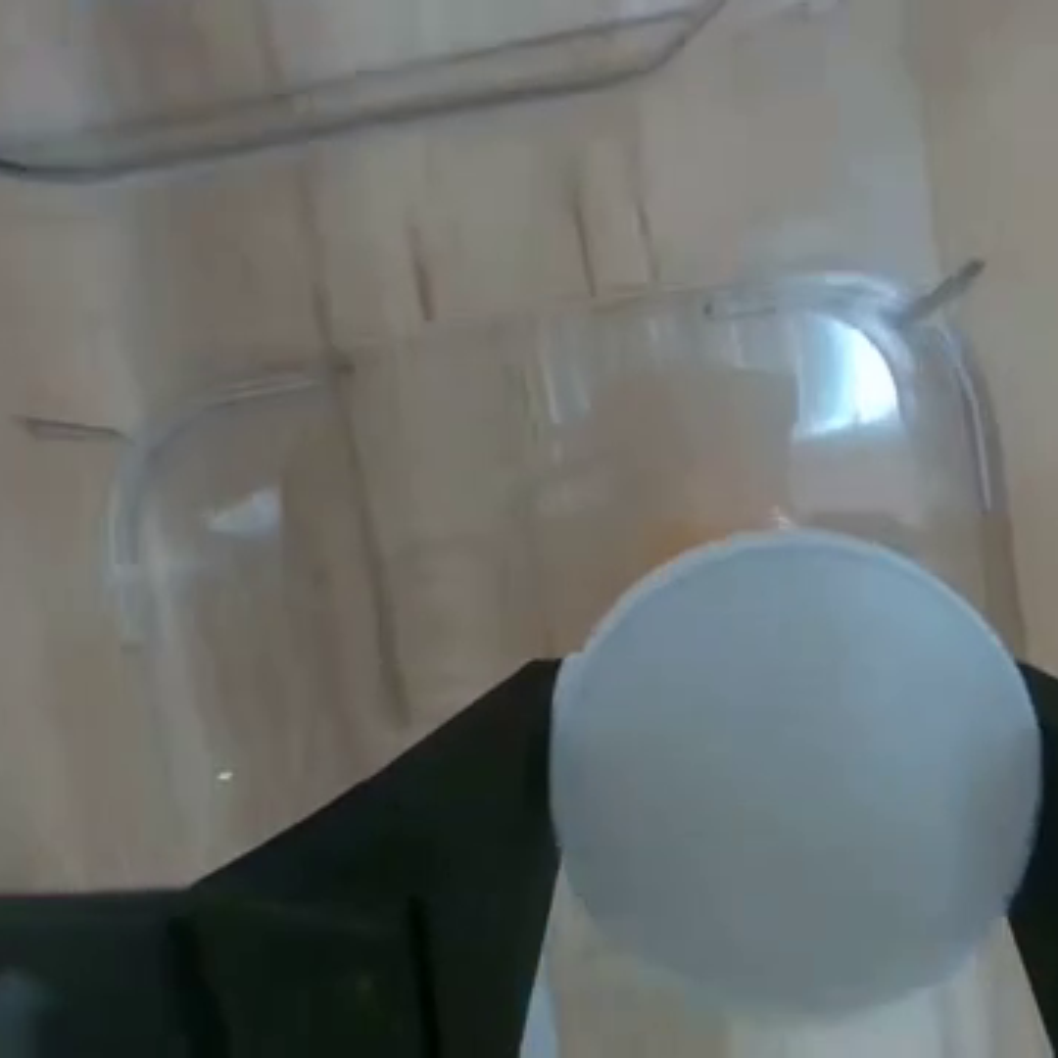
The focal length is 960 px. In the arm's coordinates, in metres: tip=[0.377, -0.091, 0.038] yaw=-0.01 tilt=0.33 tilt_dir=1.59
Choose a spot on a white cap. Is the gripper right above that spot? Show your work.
White cap: pixel (797, 753)
Spot straight below the gripper: (735, 696)
Offset right in the picture ≈ 0.003 m
Offset up in the picture ≈ 0.000 m
Picture right, in the arm's axes = (cos(yaw), sin(yaw)) = (cos(-0.01), sin(-0.01)) = (1.000, -0.010)
Picture up, in the arm's axes = (-sin(yaw), cos(yaw)) = (0.010, 1.000)
Move = offset right × picture right + offset up × picture up = 0.003 × (1.000, -0.010) + 0.000 × (0.010, 1.000) = (0.003, 0.000) m
Target = tip + move = (0.377, -0.091) + (0.003, 0.000) = (0.380, -0.091) m
Length of the move = √(0.003² + 0.000²) = 0.003 m
Lined up (within 0.02 m)? 0.003 < 0.02, so yes
